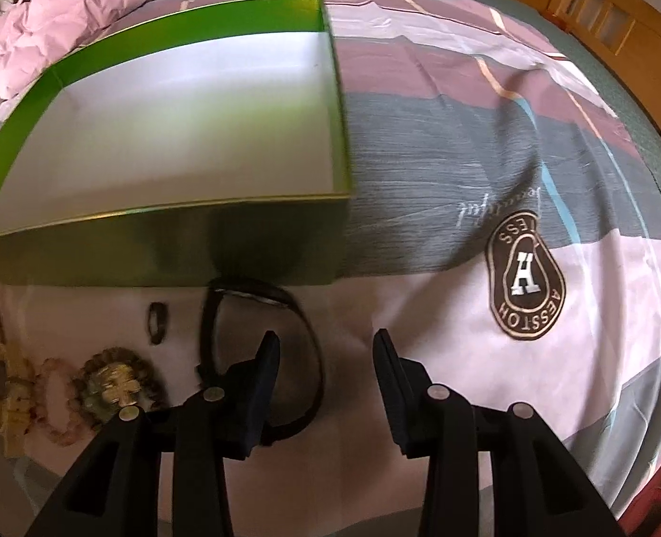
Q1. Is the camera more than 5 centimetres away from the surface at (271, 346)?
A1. Yes.

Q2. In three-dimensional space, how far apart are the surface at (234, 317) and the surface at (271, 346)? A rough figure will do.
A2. 4 centimetres.

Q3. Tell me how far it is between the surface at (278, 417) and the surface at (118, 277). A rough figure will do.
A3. 10 centimetres.

